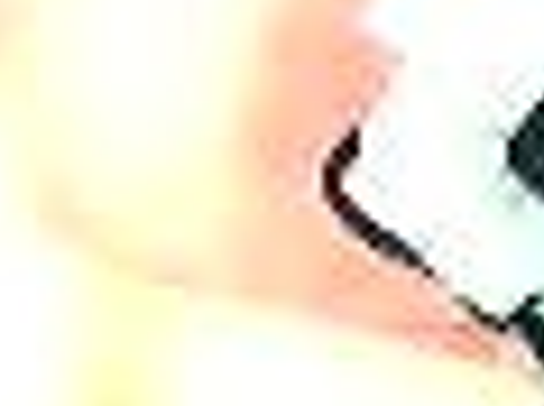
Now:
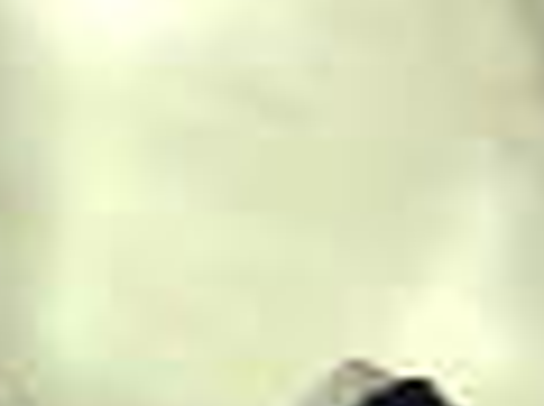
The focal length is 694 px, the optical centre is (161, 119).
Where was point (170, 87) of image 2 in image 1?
out of view
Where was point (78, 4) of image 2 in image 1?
out of view
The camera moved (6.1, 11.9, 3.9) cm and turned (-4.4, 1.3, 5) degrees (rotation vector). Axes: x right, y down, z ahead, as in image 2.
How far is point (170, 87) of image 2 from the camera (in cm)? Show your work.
In image 1: out of view, so can't triangulate
Depth ≈ 20.4 cm
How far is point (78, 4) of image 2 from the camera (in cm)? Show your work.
In image 1: out of view, so can't triangulate
Depth ≈ 20.9 cm
